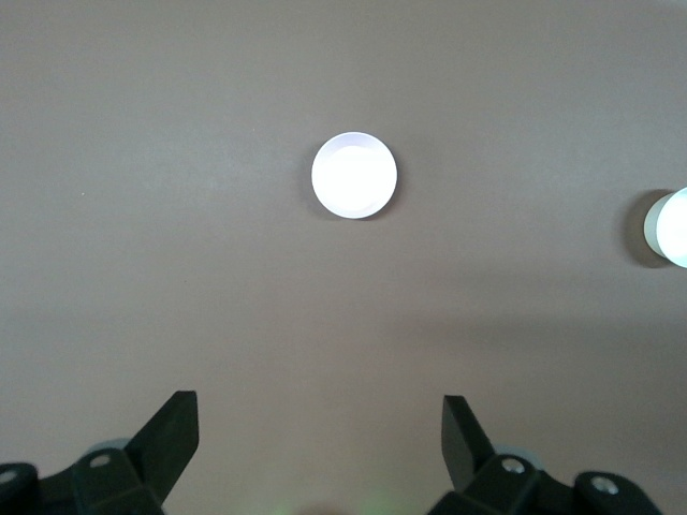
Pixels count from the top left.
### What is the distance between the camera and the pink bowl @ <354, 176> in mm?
626

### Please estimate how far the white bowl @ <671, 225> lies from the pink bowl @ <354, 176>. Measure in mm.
455

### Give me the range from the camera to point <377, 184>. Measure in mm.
620

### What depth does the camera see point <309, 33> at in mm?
607

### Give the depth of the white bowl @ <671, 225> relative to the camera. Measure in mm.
582

